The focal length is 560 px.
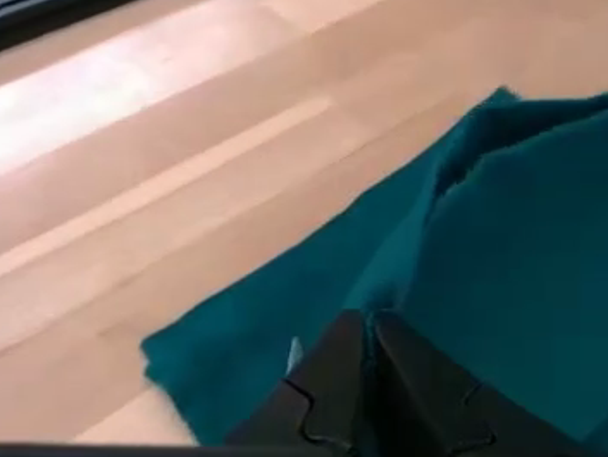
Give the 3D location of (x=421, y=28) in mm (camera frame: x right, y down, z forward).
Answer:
(73, -124, 346)

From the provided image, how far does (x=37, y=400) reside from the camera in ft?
0.668

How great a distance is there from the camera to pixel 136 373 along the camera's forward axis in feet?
0.689

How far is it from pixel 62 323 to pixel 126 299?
26mm

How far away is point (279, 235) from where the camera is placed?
25.0 cm

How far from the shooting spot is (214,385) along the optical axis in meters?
0.206

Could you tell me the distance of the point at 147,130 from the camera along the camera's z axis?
29.2 cm

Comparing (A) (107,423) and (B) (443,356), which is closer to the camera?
(B) (443,356)

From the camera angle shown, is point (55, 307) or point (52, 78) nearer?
point (55, 307)

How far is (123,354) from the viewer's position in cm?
21.5

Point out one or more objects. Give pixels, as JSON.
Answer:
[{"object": "tag", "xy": [293, 352]}]

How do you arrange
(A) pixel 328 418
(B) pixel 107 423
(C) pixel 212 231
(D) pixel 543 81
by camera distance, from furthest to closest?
(D) pixel 543 81 > (C) pixel 212 231 > (B) pixel 107 423 > (A) pixel 328 418

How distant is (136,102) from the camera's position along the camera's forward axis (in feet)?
1.003

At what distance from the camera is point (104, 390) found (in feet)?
0.677

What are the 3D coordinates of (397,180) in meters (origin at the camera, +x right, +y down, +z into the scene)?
(0.045, -0.023, 0.268)

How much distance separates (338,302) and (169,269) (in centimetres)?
7.3

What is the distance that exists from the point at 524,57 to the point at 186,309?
244mm

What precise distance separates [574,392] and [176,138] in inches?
8.41
